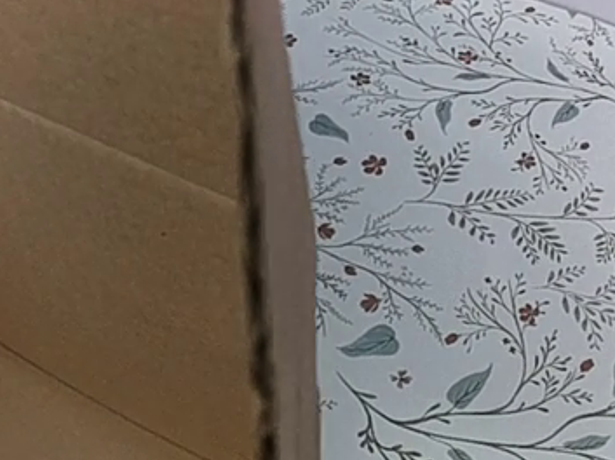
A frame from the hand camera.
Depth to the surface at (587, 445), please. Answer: 29.7cm
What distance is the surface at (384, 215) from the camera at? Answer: 38.0cm
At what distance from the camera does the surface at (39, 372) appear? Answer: 32.7cm
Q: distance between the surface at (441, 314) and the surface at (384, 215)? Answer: 7.6cm
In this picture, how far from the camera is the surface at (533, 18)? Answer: 47.0cm
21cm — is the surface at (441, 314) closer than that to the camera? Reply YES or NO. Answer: NO
